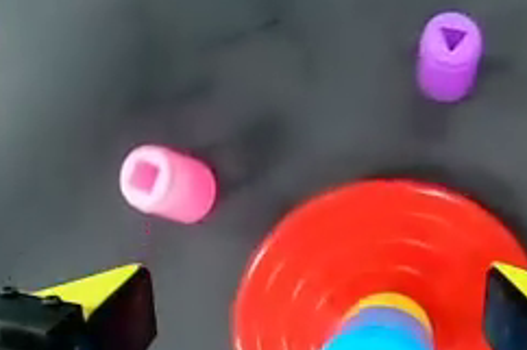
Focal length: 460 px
I want to know how far the pink cylinder seen at (164, 181) is from the camera. (Unit: cm) -> Around 23.1 centimeters.
In the actual world, the pink cylinder seen at (164, 181) is how far from the purple cylinder seen at (449, 48), in cm? -> Around 16.8 centimeters.
Can you tell how far the purple cylinder seen at (449, 48) is from the camera, in cm? -> Around 24.3 centimeters.
Is the purple cylinder seen at (449, 48)'s width under 2 centimeters? Yes or no? -> No.
